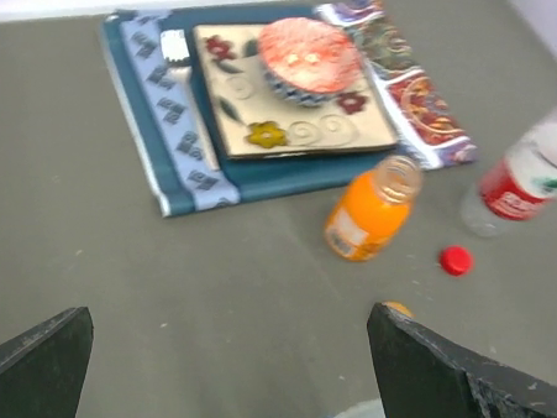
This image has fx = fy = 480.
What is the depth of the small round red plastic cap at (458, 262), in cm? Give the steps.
Real size ≈ 3.3 cm
Endpoints: (445, 249), (467, 271)
Size in the image = √((467 - 445)² + (271 - 249)²) = 31 px
Depth = focal length × real size / size in the image = 480 × 3.3 / 31 = 51.1 cm
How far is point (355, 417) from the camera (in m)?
0.274
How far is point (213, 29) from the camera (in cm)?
60.0
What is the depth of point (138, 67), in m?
0.571
